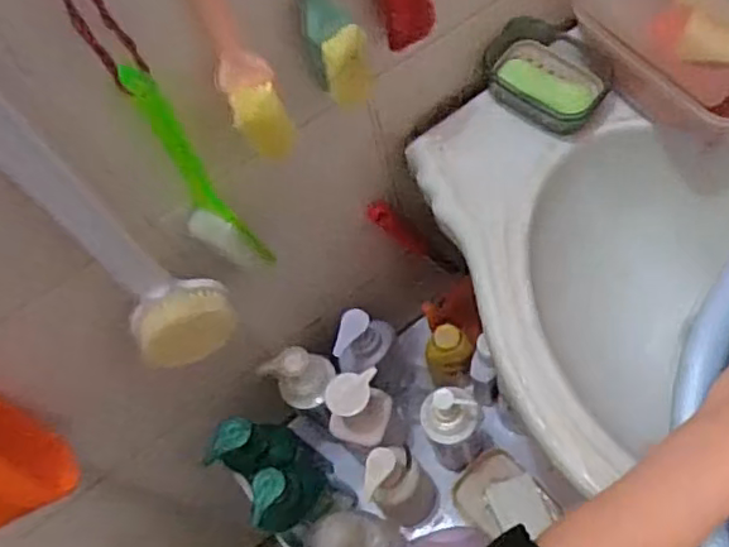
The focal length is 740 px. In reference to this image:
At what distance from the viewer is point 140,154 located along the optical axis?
22.10 inches

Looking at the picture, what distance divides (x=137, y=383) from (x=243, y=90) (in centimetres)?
34.0

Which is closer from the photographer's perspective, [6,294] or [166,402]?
[6,294]

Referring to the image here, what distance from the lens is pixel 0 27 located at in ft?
1.35

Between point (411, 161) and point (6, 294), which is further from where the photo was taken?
point (411, 161)

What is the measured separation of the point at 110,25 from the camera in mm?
432

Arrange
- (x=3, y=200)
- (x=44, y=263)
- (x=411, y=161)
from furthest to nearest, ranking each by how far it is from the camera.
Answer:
(x=411, y=161), (x=44, y=263), (x=3, y=200)

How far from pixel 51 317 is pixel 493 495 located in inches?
21.83

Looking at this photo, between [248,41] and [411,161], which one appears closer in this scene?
[248,41]

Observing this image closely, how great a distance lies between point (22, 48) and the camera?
1.399ft

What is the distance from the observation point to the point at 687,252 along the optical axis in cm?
70.2

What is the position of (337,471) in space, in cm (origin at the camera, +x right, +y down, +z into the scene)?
(-2.7, 25.2, 95.5)

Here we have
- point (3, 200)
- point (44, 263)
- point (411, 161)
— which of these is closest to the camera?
point (3, 200)

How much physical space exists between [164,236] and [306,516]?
332 millimetres

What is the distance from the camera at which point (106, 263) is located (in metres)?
0.56

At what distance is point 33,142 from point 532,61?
0.42 m

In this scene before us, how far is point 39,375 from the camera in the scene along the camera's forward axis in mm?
652

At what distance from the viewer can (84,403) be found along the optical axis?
0.71m

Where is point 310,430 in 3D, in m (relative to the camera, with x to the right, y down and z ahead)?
(-0.062, 0.198, 0.959)

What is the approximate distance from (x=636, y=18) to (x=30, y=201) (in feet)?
1.54

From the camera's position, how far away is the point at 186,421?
31.22 inches

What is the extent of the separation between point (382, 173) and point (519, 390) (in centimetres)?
26.5

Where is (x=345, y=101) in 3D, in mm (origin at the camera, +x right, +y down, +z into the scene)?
(-10, -128, 558)
